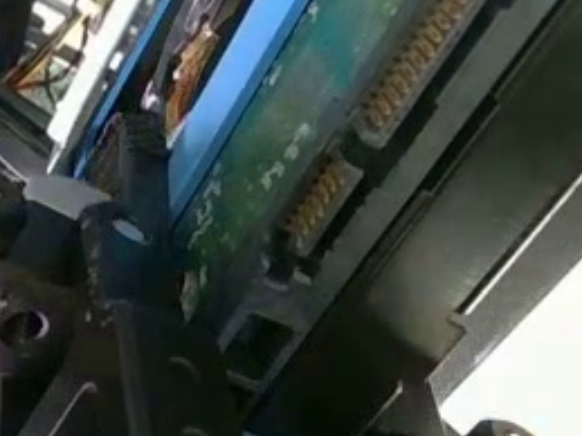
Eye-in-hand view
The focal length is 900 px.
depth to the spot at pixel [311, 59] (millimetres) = 114
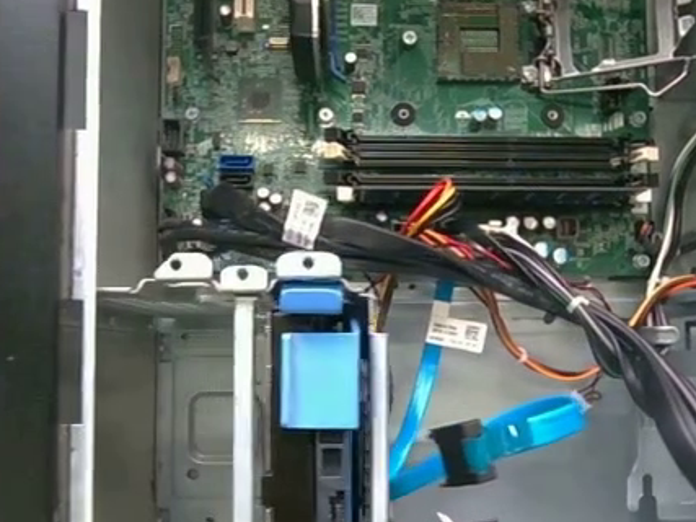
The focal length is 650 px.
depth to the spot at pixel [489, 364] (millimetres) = 330
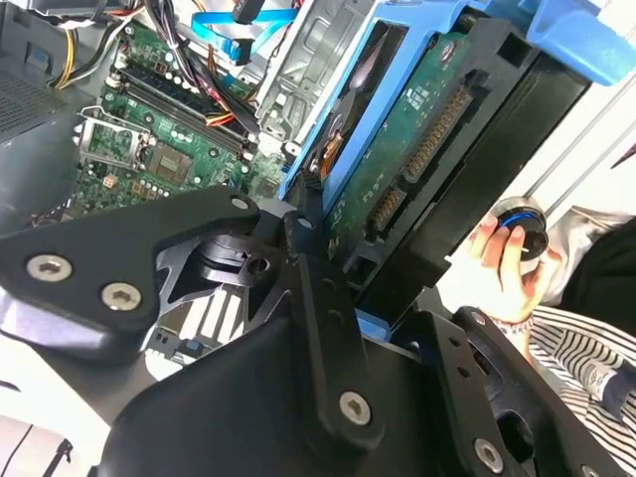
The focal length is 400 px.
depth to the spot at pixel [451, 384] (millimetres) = 79
